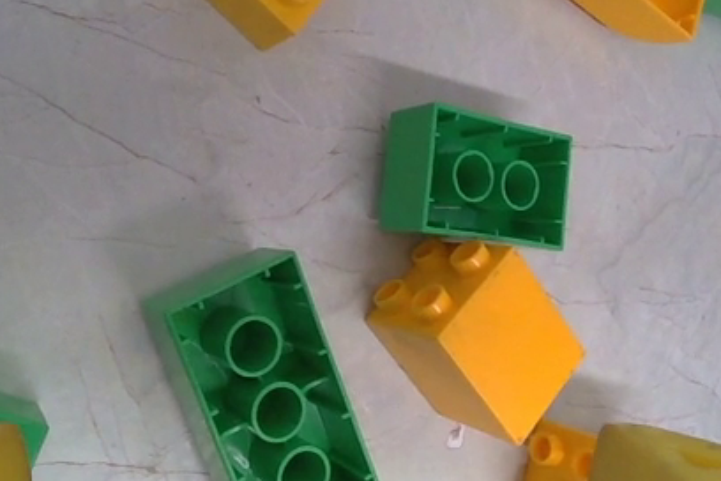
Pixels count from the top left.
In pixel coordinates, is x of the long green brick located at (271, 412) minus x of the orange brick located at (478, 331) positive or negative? negative
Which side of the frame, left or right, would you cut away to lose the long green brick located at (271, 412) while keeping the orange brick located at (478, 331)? left
